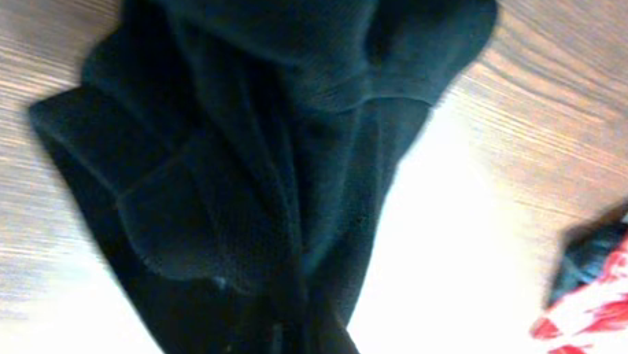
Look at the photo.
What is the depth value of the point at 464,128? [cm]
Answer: 26.6 cm
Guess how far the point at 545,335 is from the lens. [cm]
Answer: 47.4 cm
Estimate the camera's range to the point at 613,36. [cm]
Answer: 26.2 cm
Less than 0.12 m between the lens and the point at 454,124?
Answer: no
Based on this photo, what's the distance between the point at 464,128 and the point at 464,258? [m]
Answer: 0.128 m
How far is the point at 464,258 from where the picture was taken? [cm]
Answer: 35.2 cm
